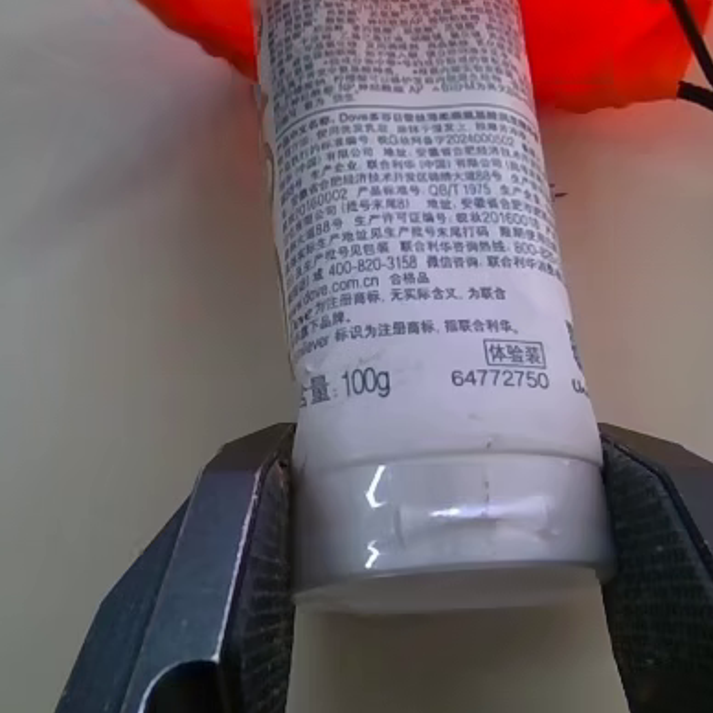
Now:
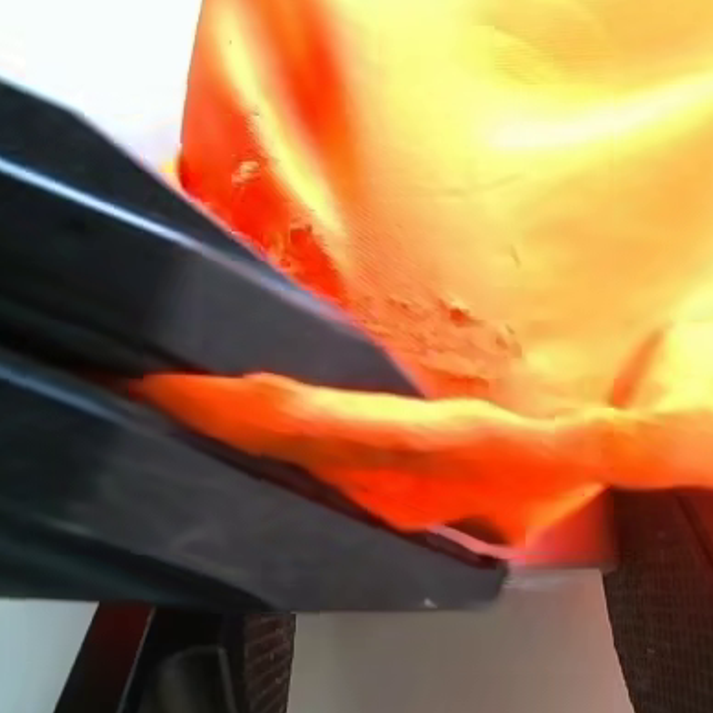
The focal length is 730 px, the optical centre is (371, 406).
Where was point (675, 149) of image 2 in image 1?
out of view
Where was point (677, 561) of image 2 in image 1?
on the gripper
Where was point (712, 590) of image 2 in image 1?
on the gripper
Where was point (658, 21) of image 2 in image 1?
out of view
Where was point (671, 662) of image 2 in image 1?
on the gripper
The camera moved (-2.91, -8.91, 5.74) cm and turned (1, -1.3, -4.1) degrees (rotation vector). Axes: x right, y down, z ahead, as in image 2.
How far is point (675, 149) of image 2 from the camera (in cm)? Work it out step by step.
Same point in image 1: out of view, so can't triangulate
Depth: about 7.7 cm
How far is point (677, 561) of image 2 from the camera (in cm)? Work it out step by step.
Same point in image 1: it moves with the camera, so can't triangulate
Depth: about 6.9 cm
